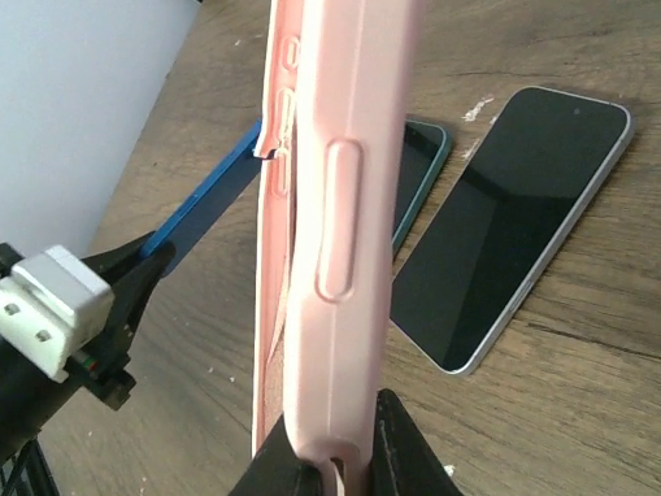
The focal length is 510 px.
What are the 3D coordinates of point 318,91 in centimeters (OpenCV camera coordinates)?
(-0.1, -1.6, 5.1)

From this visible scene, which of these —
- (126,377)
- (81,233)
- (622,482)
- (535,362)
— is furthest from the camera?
(81,233)

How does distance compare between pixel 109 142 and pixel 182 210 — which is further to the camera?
pixel 109 142

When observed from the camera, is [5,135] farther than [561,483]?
Yes

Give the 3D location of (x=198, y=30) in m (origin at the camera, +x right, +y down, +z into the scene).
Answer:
(-0.201, -0.331, 0.763)

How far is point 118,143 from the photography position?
0.82 meters

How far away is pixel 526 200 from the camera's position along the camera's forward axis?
24.4cm

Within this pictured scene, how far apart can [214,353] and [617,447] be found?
297 mm

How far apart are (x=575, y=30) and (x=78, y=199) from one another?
2.444 ft

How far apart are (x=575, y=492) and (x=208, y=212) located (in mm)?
272

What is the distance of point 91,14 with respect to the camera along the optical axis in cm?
76.6

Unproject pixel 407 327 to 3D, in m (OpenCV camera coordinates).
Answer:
(0.041, 0.043, 0.271)

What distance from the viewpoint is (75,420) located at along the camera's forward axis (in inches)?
22.01

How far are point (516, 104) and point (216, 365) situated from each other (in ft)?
0.94

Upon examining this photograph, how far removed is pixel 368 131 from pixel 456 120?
0.27 metres

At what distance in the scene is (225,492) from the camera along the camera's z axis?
340 millimetres

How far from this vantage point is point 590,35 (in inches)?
10.27

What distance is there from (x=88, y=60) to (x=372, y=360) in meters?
0.86

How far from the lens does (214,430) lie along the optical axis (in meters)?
0.37

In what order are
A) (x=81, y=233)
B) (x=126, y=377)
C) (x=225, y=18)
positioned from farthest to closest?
(x=81, y=233), (x=225, y=18), (x=126, y=377)

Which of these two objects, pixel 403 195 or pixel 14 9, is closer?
pixel 403 195

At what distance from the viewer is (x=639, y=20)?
0.797 ft

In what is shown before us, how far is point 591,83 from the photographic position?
0.25 metres
